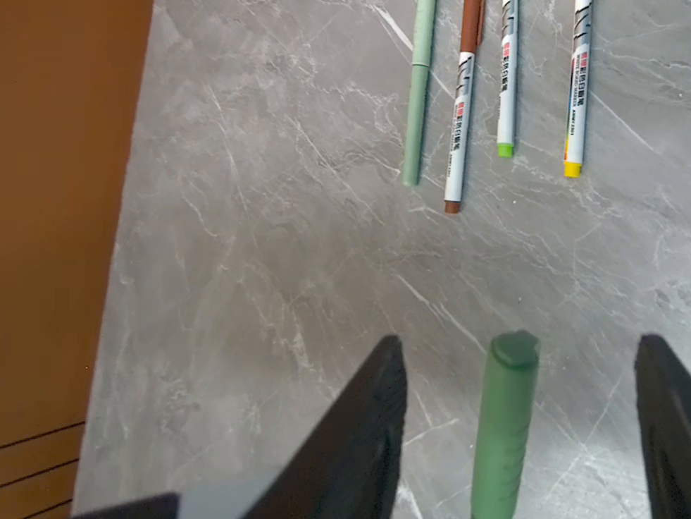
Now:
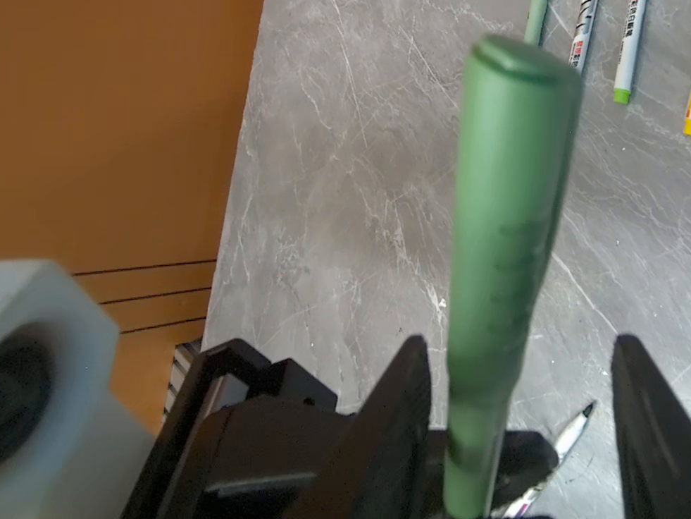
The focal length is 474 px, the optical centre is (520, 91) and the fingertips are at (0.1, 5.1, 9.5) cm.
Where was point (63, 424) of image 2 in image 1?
out of view
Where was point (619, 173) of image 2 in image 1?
[513, 227]
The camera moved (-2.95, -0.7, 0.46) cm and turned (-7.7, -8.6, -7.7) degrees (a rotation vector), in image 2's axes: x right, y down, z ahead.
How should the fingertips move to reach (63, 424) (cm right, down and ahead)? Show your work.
In image 1: out of view, so can't triangulate
Depth by eye: about 9.7 cm
Right of the camera: about -9.3 cm
Down from the camera: about 6.4 cm
Offset = (right, down, depth) - fingertips = (-9.3, 6.4, 9.7) - (0.1, 5.1, 9.5) = (-9.4, 1.3, 0.2) cm
Would closing now pinch that exact spot? no
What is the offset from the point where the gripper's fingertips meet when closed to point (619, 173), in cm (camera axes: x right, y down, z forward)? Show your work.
In image 1: (513, 227)
Lens distortion: small
Corrected for the turn = (513, 227) rotated by (7.7, 8.6, 7.7) degrees = (570, 164)
Shift in x = 570 - 619 = -49 px
Pixels from centre = 570 - 520 = 50 px
Depth = (focal length * move right - pixels from centre * move ahead) / shift = (474 * (-2.95) - 50 * 0.46) / (-49) = (-1398.3 - 23) / (-49) = -1421.3 / (-49) = 29.0 cm
Right of the camera: about 6.1 cm
Down from the camera: about 4.7 cm
Offset = (right, down, depth) - fingertips = (6.1, 4.7, 29.0) - (0.1, 5.1, 9.5) = (6.0, -0.4, 19.5) cm
Would closing now pinch that exact spot? no
